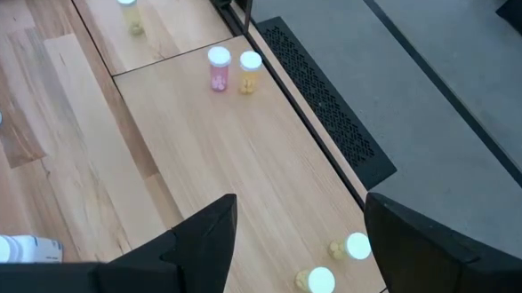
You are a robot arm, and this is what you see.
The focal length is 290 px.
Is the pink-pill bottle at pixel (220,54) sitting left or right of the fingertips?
That's left.

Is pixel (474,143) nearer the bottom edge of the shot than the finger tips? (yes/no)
No.

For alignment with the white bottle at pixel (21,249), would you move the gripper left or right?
Hmm, left.

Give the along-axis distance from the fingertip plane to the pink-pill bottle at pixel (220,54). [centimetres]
27.5cm from the fingertips.

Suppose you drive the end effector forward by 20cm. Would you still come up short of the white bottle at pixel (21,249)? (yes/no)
No

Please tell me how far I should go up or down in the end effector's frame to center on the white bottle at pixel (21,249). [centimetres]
It's 12.1cm down.

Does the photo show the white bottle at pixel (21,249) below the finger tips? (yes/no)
Yes.

